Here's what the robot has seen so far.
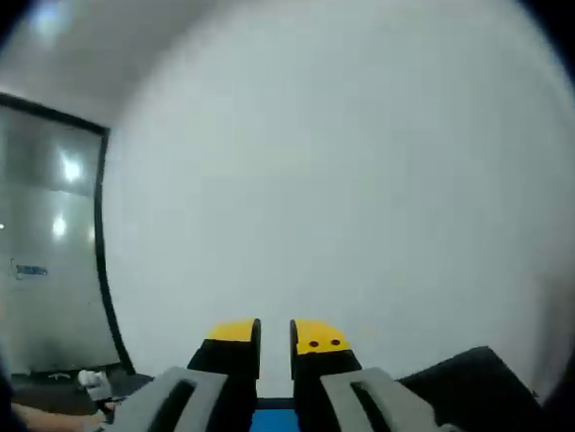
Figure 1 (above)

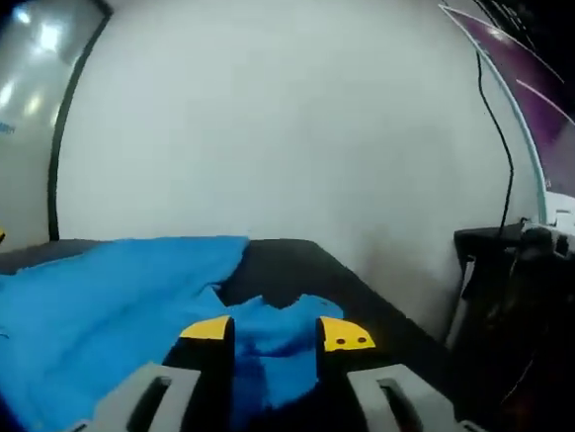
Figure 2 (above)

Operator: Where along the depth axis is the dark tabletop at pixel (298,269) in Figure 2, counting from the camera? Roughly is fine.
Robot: Its depth is about 0.36 m.
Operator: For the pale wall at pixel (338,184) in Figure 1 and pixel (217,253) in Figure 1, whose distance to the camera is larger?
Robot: The farther one is pixel (217,253) in Figure 1.
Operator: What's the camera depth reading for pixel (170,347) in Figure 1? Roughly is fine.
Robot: I'd estimate 0.48 m.
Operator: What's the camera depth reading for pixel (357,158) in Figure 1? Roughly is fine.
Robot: About 0.33 m.
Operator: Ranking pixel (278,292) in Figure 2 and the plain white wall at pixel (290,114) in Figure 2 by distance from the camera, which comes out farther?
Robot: The plain white wall at pixel (290,114) in Figure 2 is more distant.
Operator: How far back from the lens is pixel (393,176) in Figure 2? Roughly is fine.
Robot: 0.70 m.
